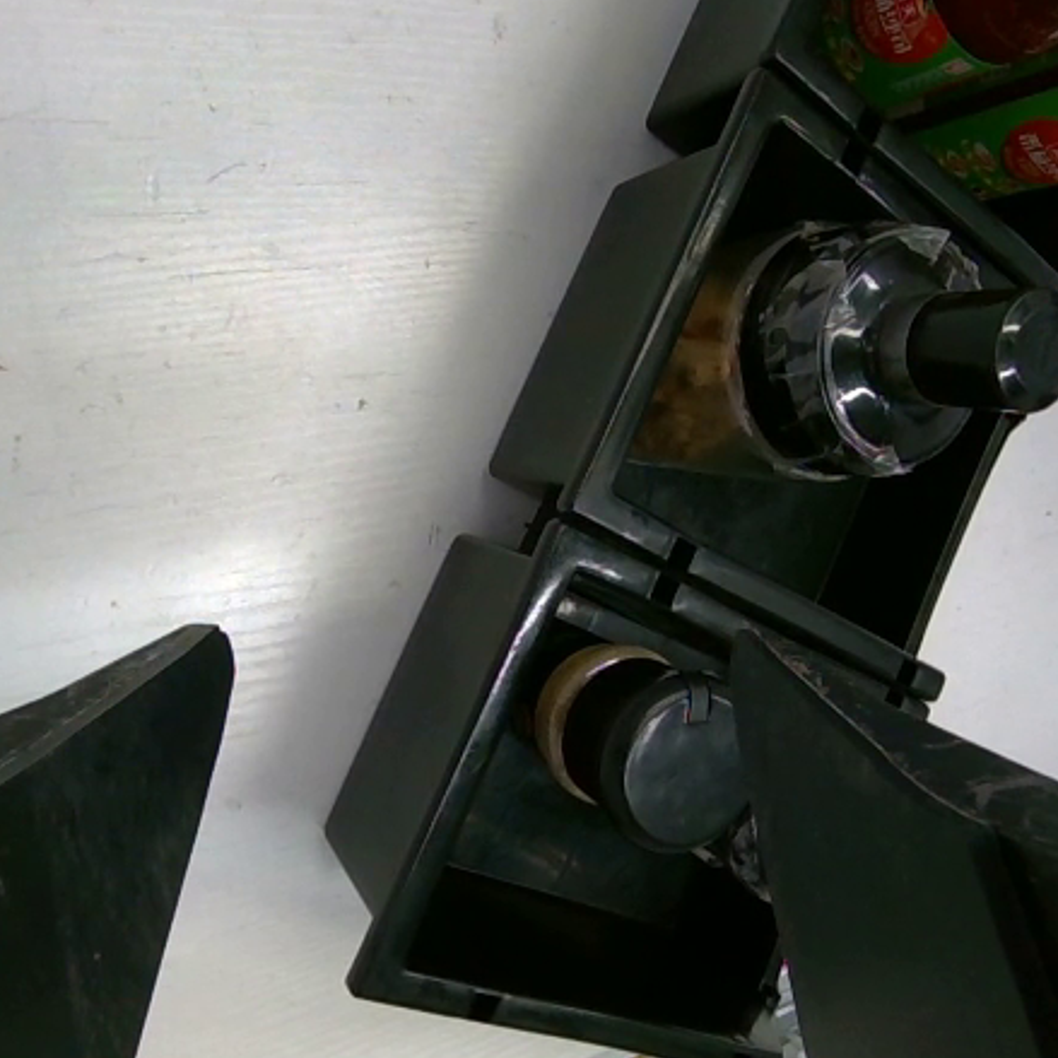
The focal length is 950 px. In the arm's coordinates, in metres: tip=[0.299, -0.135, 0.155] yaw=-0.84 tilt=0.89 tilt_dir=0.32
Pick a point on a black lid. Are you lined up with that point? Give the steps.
Black lid: pixel (673, 765)
Going straight down, the gripper lands at: (283, 562)
Gap right in the picture ≈ 0.060 m
Gap up in the picture ≈ -0.036 m
Picture right, in the arm's axes = (cos(yaw), sin(yaw)) = (cos(-0.84), sin(-0.84)) = (0.667, -0.745)
Picture up, in the arm's axes = (-sin(yaw), cos(yaw)) = (0.745, 0.667)
Move = gap right · picture right + gap up · picture up = 0.060 · (0.667, -0.745) + (-0.036) · (0.745, 0.667) = (0.013, -0.069) m
Goal = tip + move = (0.299, -0.135) + (0.013, -0.069) = (0.312, -0.204) m
Length of the move = √(0.013² + (-0.069)²) = 0.070 m
Lined up (within 0.02 m)? 0.070 ≥ 0.02, so no
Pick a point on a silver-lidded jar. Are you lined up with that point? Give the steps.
Silver-lidded jar: pixel (885, 355)
Going straight down, the gripper lands at: (283, 562)
Gap right in the picture ≈ 0.103 m
Gap up in the picture ≈ 0.052 m
Picture right, in the arm's axes = (cos(yaw), sin(yaw)) = (cos(-0.84), sin(-0.84)) = (0.667, -0.745)
Picture up, in the arm's axes = (-sin(yaw), cos(yaw)) = (0.745, 0.667)
Move = gap right · picture right + gap up · picture up = 0.103 · (0.667, -0.745) + 0.052 · (0.745, 0.667) = (0.107, -0.042) m
Goal = tip + move = (0.299, -0.135) + (0.107, -0.042) = (0.406, -0.177) m
Length of the move = √(0.107² + (-0.042)²) = 0.115 m
Lined up (within 0.02 m)? 0.115 ≥ 0.02, so no
